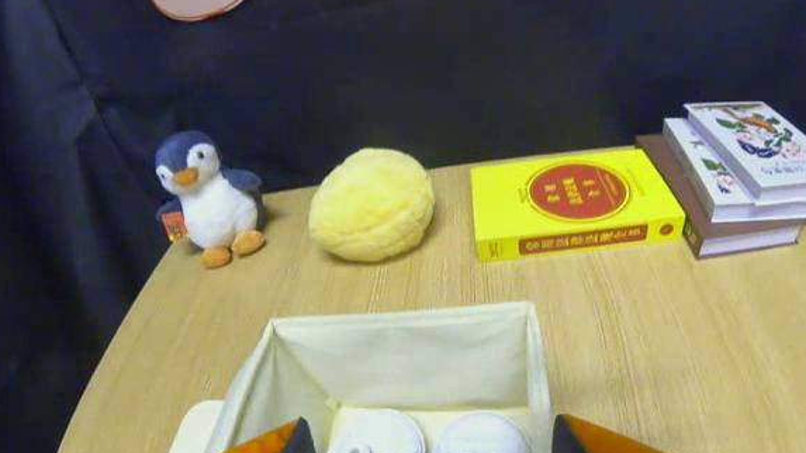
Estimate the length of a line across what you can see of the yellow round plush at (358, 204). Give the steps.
True size: about 15.3 cm
Opposite edges: (312, 200), (435, 211)
Size in pixels = sqrt((435 - 312)^2 + (211 - 200)^2) = 123 px
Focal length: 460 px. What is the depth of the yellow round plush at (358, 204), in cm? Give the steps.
Depth = focal length * true size / size in pixels = 460 * 15.3 / 123 = 57.2 cm
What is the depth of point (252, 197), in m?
0.658
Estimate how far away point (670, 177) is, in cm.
56.5
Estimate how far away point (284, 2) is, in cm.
65.0
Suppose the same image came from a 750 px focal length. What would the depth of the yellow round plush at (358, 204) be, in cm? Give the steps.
Depth = focal length * true size / size in pixels = 750 * 15.3 / 123 = 93.3 cm
